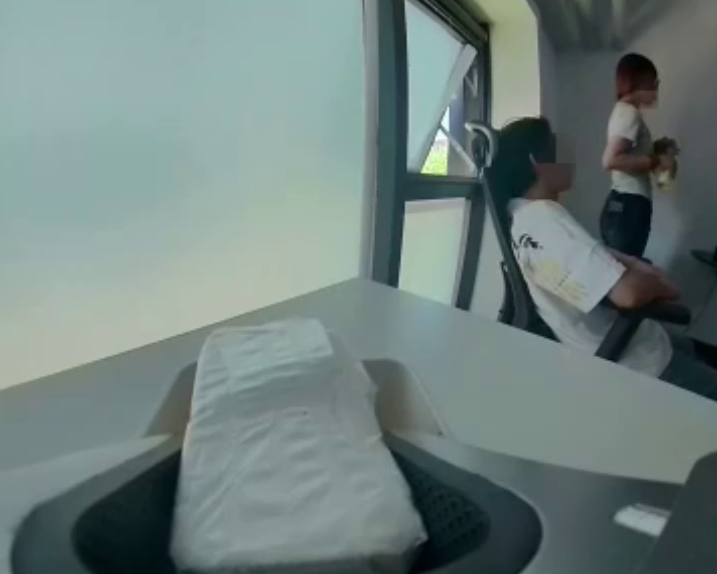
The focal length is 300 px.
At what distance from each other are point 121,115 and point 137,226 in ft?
0.730

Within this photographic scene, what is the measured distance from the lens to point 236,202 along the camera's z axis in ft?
2.184

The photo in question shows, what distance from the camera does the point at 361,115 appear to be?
36.20 inches

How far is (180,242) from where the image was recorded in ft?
1.895

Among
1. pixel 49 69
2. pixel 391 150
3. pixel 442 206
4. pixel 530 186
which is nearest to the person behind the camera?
pixel 49 69

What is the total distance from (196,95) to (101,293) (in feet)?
1.519

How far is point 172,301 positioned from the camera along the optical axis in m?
0.596

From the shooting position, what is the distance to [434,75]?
1.381 meters

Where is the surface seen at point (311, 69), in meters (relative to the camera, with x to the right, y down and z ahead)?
(-0.104, -0.603, 0.728)

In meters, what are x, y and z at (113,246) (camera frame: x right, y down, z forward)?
(-0.468, -0.081, 0.463)

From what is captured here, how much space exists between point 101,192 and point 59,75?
0.769ft

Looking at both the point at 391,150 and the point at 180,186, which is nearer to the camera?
the point at 180,186

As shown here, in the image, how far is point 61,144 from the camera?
1.101ft

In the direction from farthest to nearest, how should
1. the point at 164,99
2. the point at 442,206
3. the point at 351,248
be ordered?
the point at 442,206 → the point at 351,248 → the point at 164,99

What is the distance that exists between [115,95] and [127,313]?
1.461 ft

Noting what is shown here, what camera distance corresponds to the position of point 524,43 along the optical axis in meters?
1.291

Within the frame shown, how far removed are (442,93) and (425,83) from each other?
7.38 inches

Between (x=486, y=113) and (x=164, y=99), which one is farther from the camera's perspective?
(x=486, y=113)

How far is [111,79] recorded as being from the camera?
371 millimetres

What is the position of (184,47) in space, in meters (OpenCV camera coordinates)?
(-0.331, -0.505, 0.458)

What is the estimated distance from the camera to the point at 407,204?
4.070 ft

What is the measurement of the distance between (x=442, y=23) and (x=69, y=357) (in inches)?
73.36

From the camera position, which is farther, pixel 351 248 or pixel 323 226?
pixel 351 248
